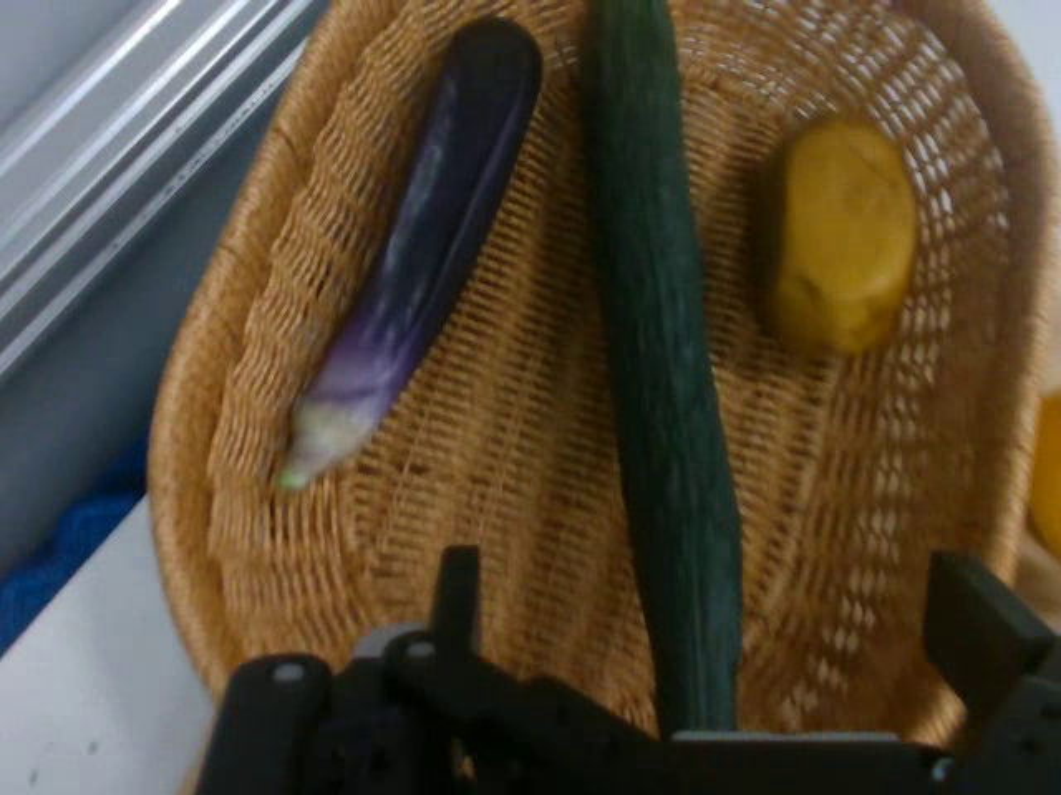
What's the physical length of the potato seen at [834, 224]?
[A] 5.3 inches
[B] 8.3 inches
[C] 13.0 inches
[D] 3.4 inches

D

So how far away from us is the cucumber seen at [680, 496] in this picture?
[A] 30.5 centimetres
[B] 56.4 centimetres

A

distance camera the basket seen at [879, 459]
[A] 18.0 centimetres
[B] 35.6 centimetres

B

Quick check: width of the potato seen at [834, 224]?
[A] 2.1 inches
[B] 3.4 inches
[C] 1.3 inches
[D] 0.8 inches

A

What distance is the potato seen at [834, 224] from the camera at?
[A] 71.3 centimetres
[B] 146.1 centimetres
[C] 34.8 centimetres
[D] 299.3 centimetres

C

